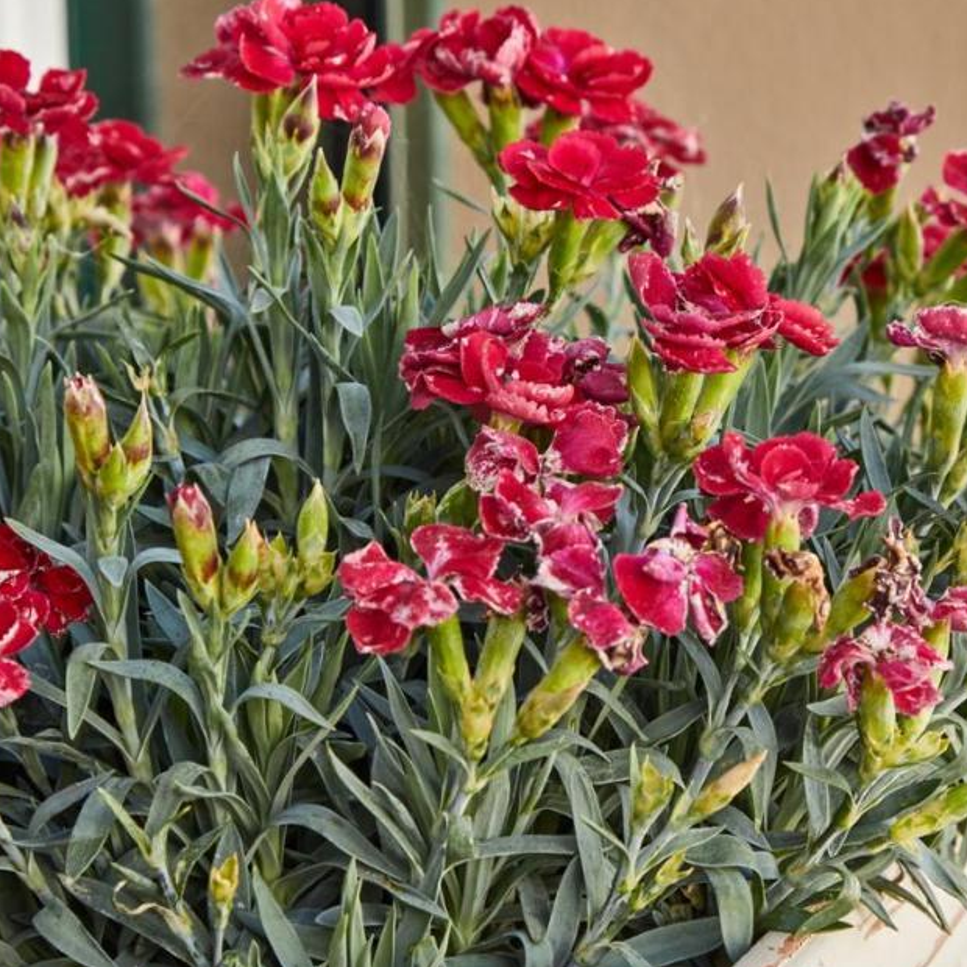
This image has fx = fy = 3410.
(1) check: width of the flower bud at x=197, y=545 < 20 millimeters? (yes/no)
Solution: Yes.
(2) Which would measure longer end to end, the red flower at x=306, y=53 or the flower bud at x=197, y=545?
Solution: The red flower.
